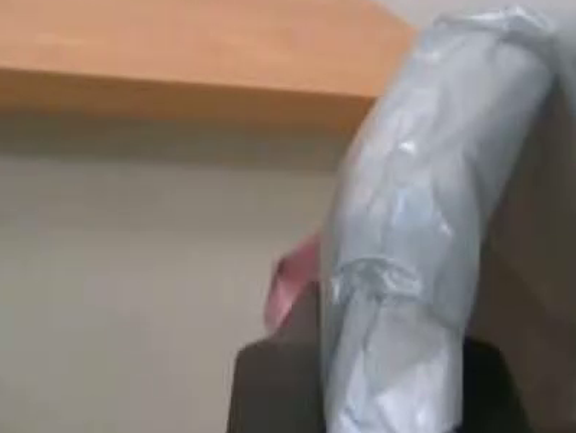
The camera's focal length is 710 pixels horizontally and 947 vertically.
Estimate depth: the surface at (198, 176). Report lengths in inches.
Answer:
12.2 in
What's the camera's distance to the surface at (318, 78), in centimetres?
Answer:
30.9 cm
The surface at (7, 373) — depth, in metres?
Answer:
0.317 m
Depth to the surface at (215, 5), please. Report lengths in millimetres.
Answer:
450 mm
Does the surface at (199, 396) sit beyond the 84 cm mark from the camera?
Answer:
no
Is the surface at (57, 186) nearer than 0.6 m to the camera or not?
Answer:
yes
